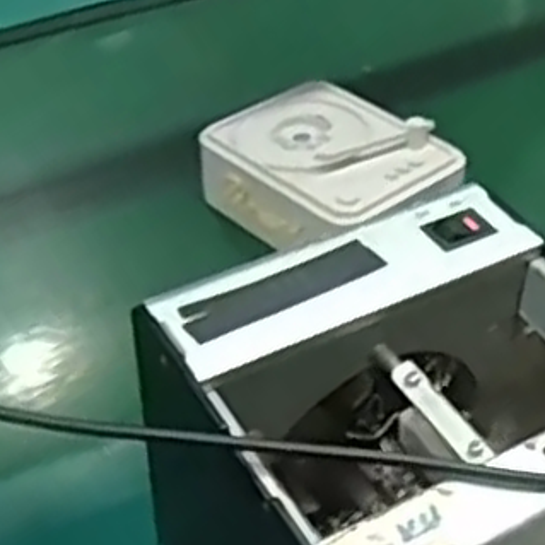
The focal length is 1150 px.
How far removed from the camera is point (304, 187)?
587 mm

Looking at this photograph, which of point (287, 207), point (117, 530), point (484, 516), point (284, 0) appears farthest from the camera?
point (284, 0)

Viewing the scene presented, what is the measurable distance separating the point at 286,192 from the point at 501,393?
9.24 inches

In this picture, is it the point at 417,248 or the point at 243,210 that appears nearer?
the point at 417,248

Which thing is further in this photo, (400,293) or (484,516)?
(400,293)

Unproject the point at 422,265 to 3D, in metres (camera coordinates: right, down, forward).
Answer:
(0.046, -0.002, 0.350)

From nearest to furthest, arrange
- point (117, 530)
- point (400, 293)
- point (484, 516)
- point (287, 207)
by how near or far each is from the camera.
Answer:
point (484, 516) → point (400, 293) → point (117, 530) → point (287, 207)

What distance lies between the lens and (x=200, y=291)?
0.34m

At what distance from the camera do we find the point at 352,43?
1.20 m

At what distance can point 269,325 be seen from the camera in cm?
33.0

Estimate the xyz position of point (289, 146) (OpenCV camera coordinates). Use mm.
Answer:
(10, -69, 629)

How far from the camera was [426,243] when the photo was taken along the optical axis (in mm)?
357

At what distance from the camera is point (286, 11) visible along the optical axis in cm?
119.2

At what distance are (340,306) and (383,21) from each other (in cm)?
89.6

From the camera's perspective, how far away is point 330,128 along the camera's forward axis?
633 mm

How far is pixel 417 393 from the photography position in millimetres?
328

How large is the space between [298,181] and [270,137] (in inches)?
2.04

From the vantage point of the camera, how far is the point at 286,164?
60.4 cm

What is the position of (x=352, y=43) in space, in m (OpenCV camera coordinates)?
(0.084, -0.240, 1.200)

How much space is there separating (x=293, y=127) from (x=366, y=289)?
1.009ft

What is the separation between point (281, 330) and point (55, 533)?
0.498 ft

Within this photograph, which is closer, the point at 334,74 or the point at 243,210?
the point at 243,210

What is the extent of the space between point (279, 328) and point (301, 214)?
0.27 meters
